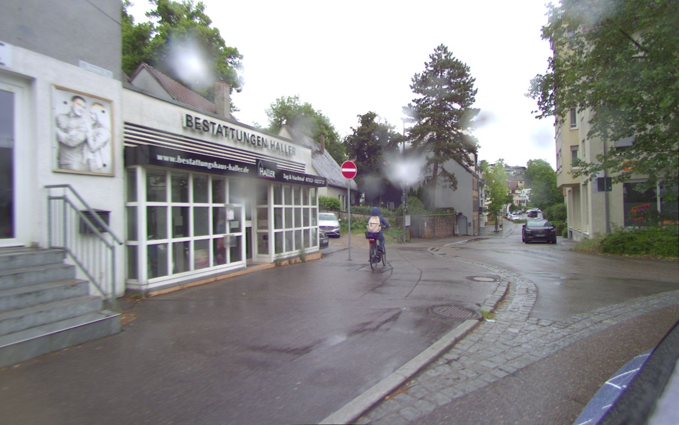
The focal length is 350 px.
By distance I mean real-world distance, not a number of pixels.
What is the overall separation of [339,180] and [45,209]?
118 feet

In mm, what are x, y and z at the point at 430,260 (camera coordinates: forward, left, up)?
(11860, -3232, -1686)

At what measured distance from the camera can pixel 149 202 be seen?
625cm

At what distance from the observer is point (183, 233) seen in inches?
302

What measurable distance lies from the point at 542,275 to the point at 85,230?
9.76 meters

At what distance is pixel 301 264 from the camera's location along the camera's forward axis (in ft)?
33.5

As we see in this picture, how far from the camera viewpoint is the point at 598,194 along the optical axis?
19.8 meters

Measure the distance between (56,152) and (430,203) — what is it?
3451 cm

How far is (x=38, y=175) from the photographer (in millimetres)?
5088

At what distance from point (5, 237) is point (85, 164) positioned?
142cm

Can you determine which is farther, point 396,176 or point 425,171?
point 396,176

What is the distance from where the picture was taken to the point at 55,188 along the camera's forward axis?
5254 millimetres

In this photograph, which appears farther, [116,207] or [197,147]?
[197,147]

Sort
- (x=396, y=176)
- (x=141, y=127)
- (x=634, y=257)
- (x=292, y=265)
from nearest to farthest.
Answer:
(x=141, y=127) → (x=292, y=265) → (x=634, y=257) → (x=396, y=176)

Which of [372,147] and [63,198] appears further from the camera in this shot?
[372,147]

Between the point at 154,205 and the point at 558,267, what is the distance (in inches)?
421

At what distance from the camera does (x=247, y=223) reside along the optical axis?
31.5 ft

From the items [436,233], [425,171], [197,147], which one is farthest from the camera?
[425,171]

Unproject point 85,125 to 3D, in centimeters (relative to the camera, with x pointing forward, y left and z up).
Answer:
(565, 401, 128)

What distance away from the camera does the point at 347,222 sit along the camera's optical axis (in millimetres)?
26288

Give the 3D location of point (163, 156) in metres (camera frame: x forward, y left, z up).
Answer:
(6.16, 3.02, 0.88)

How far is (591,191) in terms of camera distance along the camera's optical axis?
20.6 metres

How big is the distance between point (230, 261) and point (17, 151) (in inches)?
176
